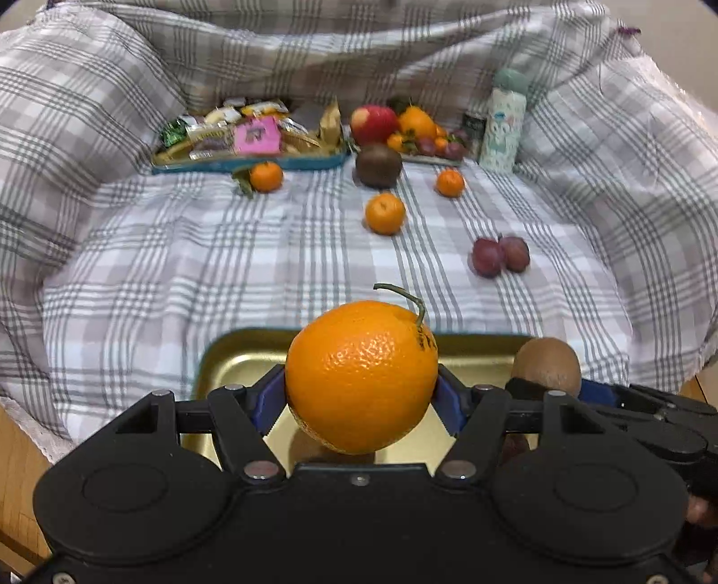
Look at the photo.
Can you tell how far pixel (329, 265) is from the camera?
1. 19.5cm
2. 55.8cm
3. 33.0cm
3. 33.0cm
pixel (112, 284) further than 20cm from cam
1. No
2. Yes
2. Yes
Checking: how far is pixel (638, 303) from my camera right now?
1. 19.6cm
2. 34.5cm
2. 34.5cm
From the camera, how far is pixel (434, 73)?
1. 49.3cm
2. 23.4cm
1. 49.3cm
